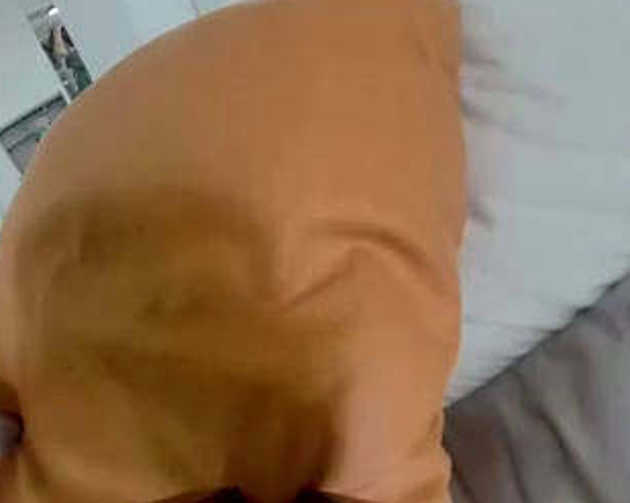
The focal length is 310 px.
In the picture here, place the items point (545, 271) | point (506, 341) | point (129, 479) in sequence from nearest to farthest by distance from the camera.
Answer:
point (129, 479) < point (545, 271) < point (506, 341)

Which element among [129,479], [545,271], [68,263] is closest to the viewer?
[129,479]

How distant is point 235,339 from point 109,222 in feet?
0.229

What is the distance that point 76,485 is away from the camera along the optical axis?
0.079 m

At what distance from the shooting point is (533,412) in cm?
16.4

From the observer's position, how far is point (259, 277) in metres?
0.101

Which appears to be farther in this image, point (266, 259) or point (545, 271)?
point (545, 271)

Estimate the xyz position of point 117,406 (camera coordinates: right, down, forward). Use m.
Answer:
(-0.076, 0.056, 0.092)

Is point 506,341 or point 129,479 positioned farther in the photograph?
point 506,341

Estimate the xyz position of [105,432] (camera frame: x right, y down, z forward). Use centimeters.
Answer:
(-8.3, 6.8, 8.8)

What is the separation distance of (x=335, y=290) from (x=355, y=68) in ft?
0.329

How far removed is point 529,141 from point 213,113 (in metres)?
0.161

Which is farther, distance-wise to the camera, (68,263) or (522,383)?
(522,383)

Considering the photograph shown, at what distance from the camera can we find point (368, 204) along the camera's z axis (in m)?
0.119

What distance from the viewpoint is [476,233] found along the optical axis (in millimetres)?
181

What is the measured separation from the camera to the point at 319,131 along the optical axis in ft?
0.402

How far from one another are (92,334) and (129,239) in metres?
0.041

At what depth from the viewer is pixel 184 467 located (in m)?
0.085

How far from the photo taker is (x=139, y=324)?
0.327 ft

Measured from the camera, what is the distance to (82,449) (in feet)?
0.280

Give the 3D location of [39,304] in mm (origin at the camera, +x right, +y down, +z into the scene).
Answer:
(-118, 15, 101)

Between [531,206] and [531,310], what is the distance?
0.066 m

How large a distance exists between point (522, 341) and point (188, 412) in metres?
0.213
